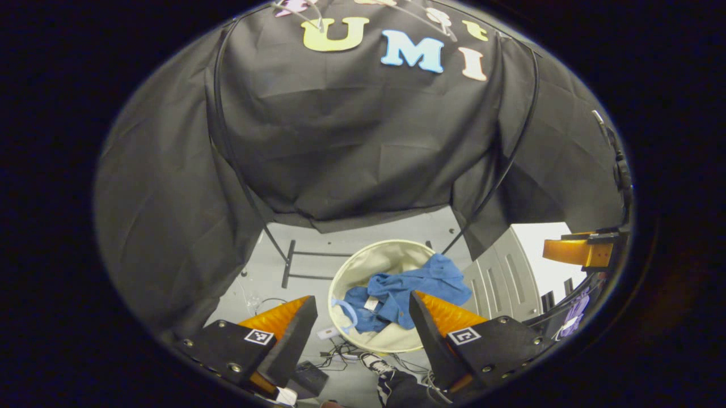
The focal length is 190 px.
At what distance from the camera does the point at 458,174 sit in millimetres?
1094

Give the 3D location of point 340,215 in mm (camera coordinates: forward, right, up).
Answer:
(1142, -141, -63)

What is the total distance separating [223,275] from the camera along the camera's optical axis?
743 mm

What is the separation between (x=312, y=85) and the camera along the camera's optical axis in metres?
0.602

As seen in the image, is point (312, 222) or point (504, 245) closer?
point (504, 245)

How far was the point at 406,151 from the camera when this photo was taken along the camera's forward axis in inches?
36.17

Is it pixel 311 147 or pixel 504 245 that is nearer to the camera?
pixel 504 245

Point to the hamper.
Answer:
(347, 277)

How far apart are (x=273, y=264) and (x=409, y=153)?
1.098m

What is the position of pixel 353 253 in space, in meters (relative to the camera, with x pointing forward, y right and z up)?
(1.040, -0.055, -0.315)

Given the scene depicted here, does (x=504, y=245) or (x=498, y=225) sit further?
(x=498, y=225)

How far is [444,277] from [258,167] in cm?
102.2

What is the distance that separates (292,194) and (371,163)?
0.513m

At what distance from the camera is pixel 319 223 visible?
3.740ft

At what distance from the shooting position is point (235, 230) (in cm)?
85.4

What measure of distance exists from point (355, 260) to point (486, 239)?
1.080 metres

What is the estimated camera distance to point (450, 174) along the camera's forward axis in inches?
43.06

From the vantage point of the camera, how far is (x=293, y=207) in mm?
1118
